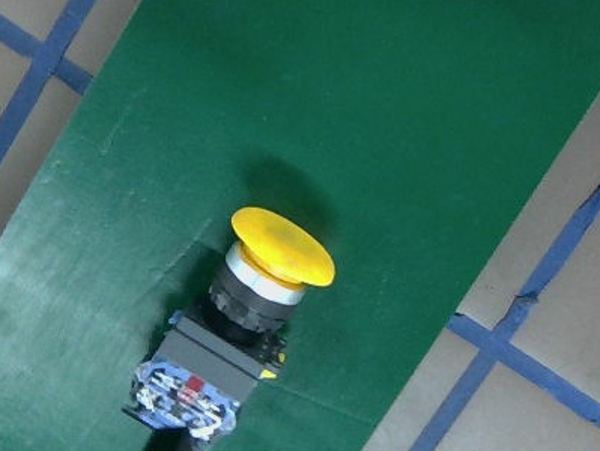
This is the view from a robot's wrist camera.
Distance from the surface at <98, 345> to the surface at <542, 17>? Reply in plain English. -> The 3D distance between the surface at <542, 17> and the surface at <98, 345> comes to 19.2 cm.
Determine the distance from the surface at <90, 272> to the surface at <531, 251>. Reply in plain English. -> Measured point to point, the surface at <90, 272> and the surface at <531, 251> are 19.1 cm apart.
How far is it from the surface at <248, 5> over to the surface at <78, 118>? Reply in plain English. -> Taking depth into account, the surface at <248, 5> and the surface at <78, 118> are 7.0 cm apart.
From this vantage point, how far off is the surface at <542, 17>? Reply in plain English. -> Relative to the camera, the surface at <542, 17> sits at a depth of 22.8 cm.
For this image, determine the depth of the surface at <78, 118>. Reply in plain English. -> The scene depth at the surface at <78, 118> is 24.4 cm.
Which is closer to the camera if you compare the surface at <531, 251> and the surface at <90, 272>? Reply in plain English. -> In the comparison between the surface at <531, 251> and the surface at <90, 272>, the closer to the camera is the surface at <90, 272>.
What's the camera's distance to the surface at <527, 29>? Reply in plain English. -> The camera sees the surface at <527, 29> at a depth of 22.9 cm.
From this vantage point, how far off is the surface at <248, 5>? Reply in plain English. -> The scene depth at the surface at <248, 5> is 23.4 cm.
